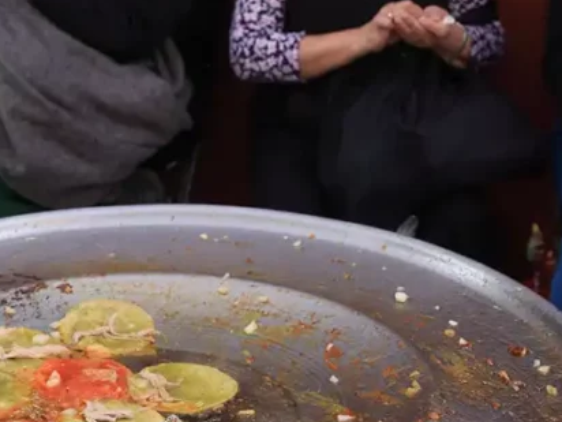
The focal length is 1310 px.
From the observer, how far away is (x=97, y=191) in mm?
2807

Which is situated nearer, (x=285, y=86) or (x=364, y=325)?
(x=364, y=325)

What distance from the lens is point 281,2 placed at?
2.86 meters

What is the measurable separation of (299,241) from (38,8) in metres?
1.18

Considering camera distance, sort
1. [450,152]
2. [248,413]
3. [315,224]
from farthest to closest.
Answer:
[450,152] → [315,224] → [248,413]

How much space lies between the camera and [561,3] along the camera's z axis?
2.82 metres

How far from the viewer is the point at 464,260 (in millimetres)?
1705

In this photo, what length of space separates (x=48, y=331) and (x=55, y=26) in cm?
125

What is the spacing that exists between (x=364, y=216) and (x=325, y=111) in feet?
0.89

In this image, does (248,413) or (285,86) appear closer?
(248,413)

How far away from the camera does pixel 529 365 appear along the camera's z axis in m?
1.53

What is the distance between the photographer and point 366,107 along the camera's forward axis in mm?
2753

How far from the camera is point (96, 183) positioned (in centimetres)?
279

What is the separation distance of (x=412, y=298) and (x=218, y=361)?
0.26 metres

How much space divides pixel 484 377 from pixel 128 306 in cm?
45

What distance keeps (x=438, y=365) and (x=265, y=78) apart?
1.38 meters

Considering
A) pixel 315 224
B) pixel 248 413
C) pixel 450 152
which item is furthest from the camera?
pixel 450 152

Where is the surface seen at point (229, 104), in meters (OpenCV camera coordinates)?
(-0.13, -0.27, 3.38)

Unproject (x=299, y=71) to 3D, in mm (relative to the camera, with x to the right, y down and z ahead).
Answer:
(39, -296, 2787)

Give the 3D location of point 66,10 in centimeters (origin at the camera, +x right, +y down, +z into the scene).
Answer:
(-45, -42, 272)

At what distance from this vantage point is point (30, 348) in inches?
62.3

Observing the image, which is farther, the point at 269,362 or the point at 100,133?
the point at 100,133

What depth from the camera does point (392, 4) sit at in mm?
2713
